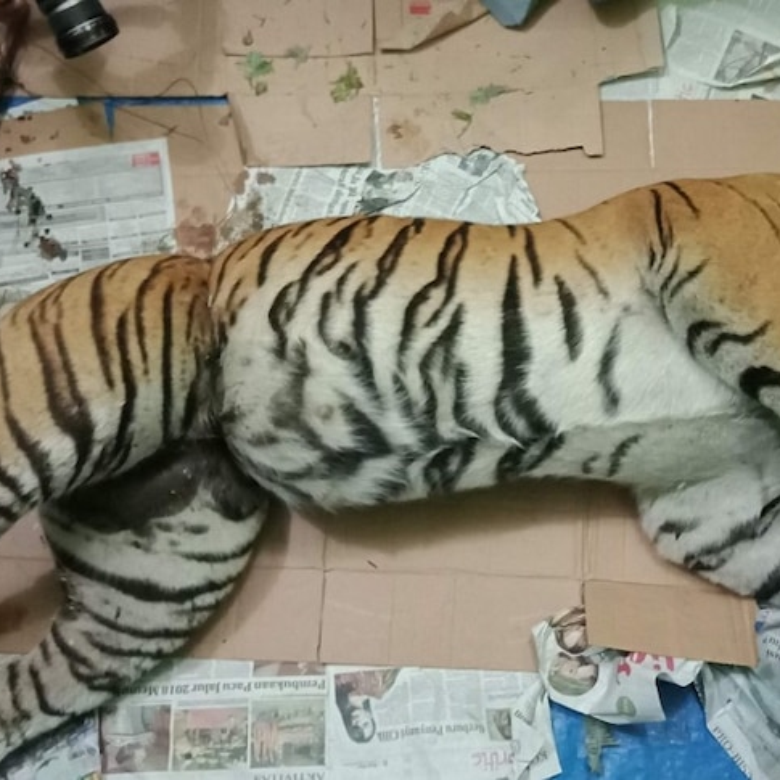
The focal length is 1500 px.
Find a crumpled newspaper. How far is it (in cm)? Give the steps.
Location: (603, 673)
Endpoints: (534, 647), (687, 684)
Size in pixels = sqrt((687 - 534)**2 + (684 - 647)**2) = 157 px
True size ~ 18.2 cm
Depth = focal length * true size / size in pixels = 1500 * 18.2 / 157 = 173.9 cm
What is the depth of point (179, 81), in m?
1.984
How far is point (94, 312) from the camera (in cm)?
155.3
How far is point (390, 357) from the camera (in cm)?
156.8
